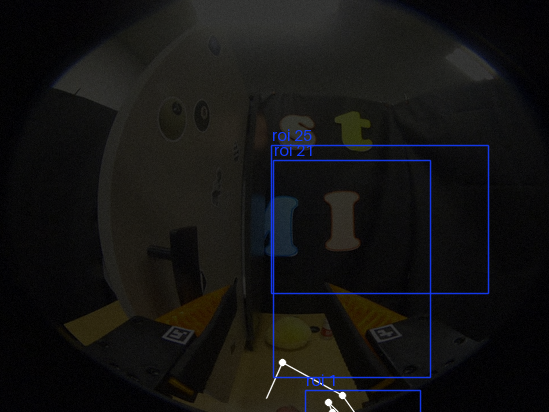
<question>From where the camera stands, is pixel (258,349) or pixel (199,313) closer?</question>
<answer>I'd say pixel (199,313).</answer>
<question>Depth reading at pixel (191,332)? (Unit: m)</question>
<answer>About 0.065 m from the camera.</answer>
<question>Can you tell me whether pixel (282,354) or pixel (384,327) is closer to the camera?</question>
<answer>That would be pixel (384,327).</answer>
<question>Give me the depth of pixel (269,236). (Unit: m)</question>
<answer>That's 0.933 m.</answer>
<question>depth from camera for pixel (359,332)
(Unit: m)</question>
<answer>0.068 m from the camera.</answer>
